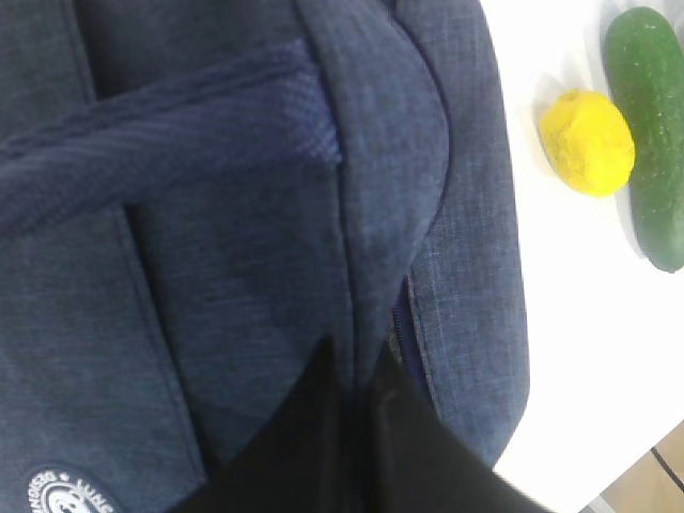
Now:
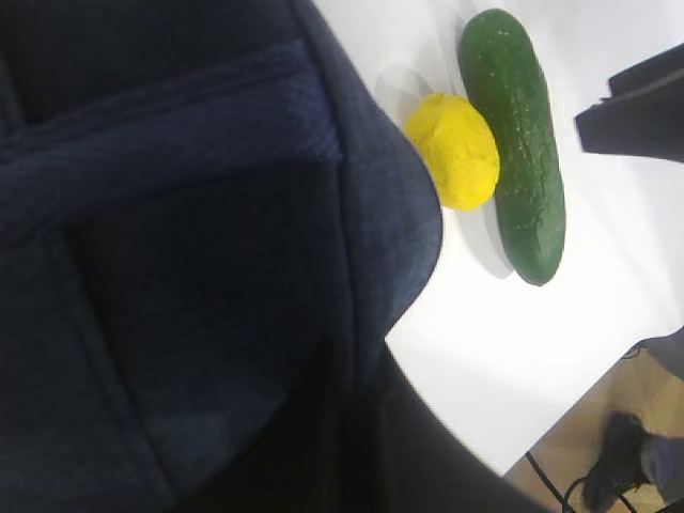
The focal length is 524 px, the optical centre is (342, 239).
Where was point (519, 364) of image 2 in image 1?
[655, 350]
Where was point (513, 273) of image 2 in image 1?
[644, 258]
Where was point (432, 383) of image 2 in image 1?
[568, 362]
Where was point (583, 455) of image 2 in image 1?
out of view
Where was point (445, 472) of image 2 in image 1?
on the gripper
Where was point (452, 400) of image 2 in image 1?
[588, 380]
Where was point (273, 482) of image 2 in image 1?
on the gripper
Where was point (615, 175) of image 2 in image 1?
out of view
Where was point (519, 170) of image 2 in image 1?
[655, 156]
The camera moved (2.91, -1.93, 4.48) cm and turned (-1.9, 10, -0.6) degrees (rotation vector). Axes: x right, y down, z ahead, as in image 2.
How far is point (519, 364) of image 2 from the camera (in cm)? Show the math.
Match in image 1: (655, 350)
Lens distortion: small
Corrected for the turn = (655, 350) rotated by (1.9, -10, 0.6) degrees = (539, 326)
Disparity in y = 326 - 364 = -38 px
Pixels from centre = 326 - 239 = 87 px
Depth = (focal length * move down - pixels from centre * move ahead) / disparity = (524 * (-1.93) - 87 * 4.48) / (-38) = (-1011.32 - 389.76) / (-38) = -1401.08 / (-38) = 36.9 cm
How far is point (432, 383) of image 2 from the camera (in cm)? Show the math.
Match in image 1: (568, 362)
Lens distortion: small
Corrected for the turn = (568, 362) rotated by (1.9, -10, 0.6) degrees = (464, 339)
Disparity in y = 339 - 383 = -44 px
Pixels from centre = 339 - 239 = 100 px
Depth = (focal length * move down - pixels from centre * move ahead) / disparity = (524 * (-1.93) - 100 * 4.48) / (-44) = (-1011.32 - 448) / (-44) = -1459.32 / (-44) = 33.2 cm
